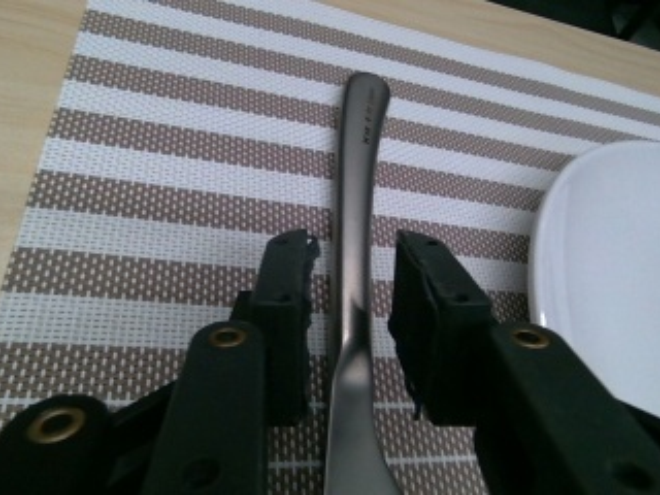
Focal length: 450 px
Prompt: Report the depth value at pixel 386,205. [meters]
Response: About 0.145 meters.

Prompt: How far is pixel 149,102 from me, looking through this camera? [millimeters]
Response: About 135 millimeters.

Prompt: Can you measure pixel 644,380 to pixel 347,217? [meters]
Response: About 0.103 meters.

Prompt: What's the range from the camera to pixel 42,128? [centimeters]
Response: About 11.9 centimeters.

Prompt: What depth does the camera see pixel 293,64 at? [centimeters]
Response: About 16.4 centimeters.

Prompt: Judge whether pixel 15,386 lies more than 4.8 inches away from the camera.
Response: Nope.

